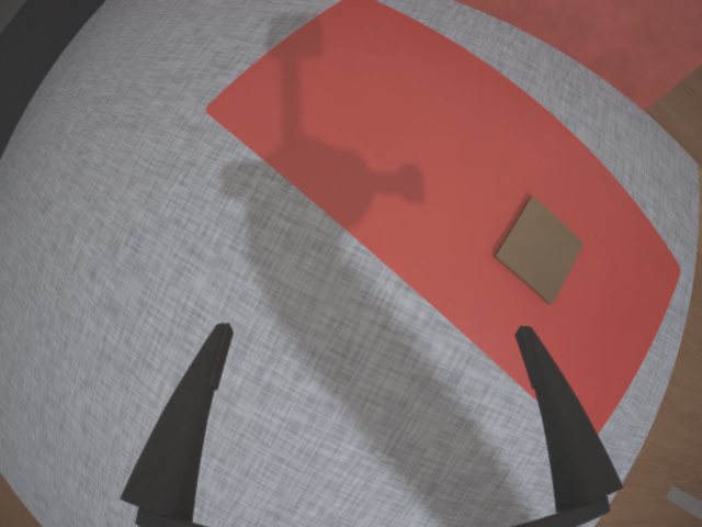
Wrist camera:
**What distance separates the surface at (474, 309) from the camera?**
Approximately 0.247m.

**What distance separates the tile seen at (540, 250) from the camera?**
Approximately 0.242m.

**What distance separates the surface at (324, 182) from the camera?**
Approximately 0.267m.

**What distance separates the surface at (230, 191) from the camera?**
Approximately 0.271m.

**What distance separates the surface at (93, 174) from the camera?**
Approximately 0.286m.

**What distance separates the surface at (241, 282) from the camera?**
Approximately 0.259m.

